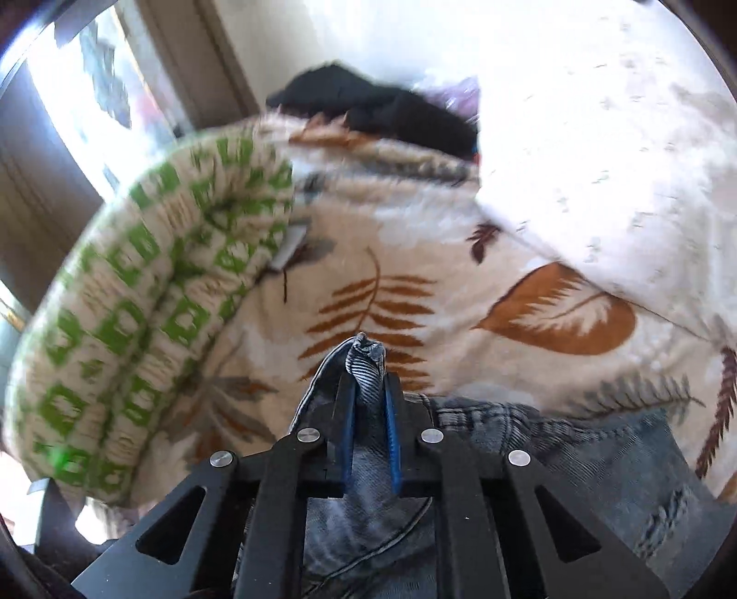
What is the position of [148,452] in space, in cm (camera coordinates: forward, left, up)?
(19.3, 22.0, -14.7)

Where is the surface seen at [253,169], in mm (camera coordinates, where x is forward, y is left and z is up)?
(240, 112, 136)

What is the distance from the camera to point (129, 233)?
15.4cm

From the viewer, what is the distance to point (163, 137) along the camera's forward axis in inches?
22.10

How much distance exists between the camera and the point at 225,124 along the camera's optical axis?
702 mm

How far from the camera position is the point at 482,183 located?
255 millimetres

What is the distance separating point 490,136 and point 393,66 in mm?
488

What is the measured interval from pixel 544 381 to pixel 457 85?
0.392m

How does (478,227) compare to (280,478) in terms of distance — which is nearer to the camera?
(280,478)

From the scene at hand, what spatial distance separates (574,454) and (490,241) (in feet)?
0.719

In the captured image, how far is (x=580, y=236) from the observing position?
192 millimetres

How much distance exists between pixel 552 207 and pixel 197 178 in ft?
1.023

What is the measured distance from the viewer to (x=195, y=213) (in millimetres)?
203

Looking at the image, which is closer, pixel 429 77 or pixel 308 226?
pixel 308 226

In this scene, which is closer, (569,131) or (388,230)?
(569,131)

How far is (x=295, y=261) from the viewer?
0.988 feet

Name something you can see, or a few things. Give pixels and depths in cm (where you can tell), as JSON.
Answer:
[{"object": "white sheet", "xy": [599, 138]}, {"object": "black garment", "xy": [392, 111], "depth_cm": 29.9}, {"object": "pants", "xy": [576, 461], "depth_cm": 11.8}, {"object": "blanket", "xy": [415, 258], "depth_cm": 27.1}]

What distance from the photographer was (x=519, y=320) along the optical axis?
0.212 m
